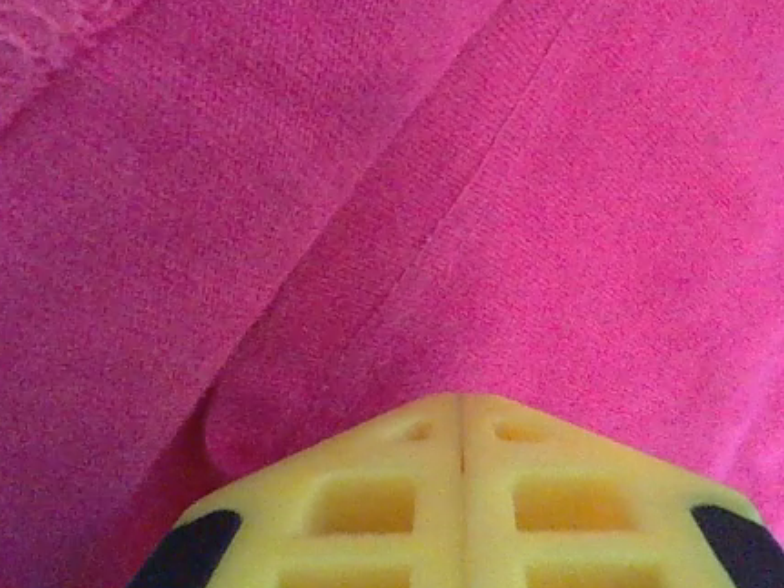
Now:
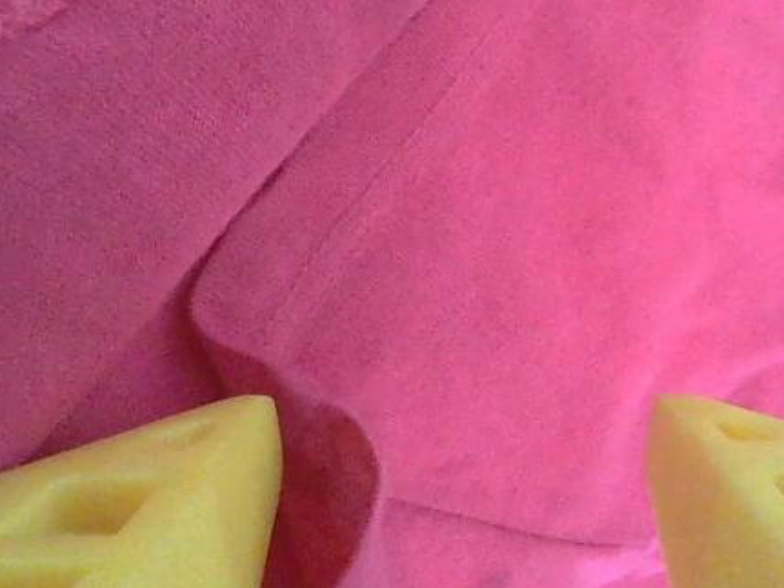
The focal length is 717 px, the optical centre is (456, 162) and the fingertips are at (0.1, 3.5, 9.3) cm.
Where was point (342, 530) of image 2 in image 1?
out of view
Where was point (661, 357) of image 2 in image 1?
[758, 403]
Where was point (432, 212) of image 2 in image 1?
[470, 302]
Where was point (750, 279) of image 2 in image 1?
out of view
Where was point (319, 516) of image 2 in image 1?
out of view
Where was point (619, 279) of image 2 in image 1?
[705, 334]
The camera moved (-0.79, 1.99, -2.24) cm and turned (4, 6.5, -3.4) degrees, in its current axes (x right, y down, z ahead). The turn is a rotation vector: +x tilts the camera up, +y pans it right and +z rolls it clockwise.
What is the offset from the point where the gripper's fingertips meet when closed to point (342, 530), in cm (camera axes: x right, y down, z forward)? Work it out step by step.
In image 1: out of view, so can't triangulate
Depth by eye ≈ 9.8 cm
Right of the camera = (x - centre x) × depth / focal length = (342 - 456) × 9.8 / 717 = -1.6 cm
Down from the camera = (y - centre y) × depth / focal length = (530 - 162) × 9.8 / 717 = 5.0 cm
Offset = (right, down, depth) - fingertips = (-1.6, 5.0, 9.8) - (0.1, 3.5, 9.3) = (-1.7, 1.5, 0.5) cm
Would the fingertips close on that exact spot? maybe
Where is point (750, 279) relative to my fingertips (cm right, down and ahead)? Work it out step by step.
In image 1: out of view, so can't triangulate
Depth by eye ≈ 18.4 cm
Right of the camera = (x - centre x) × depth / focal length = (750 - 456) × 18.4 / 717 = 7.5 cm
Down from the camera = (y - centre y) × depth / focal length = (279 - 162) × 18.4 / 717 = 3.0 cm
Offset = (right, down, depth) - fingertips = (7.5, 3.0, 18.4) - (0.1, 3.5, 9.3) = (7.4, -0.5, 9.1) cm
Would the fingertips close on that exact spot? no
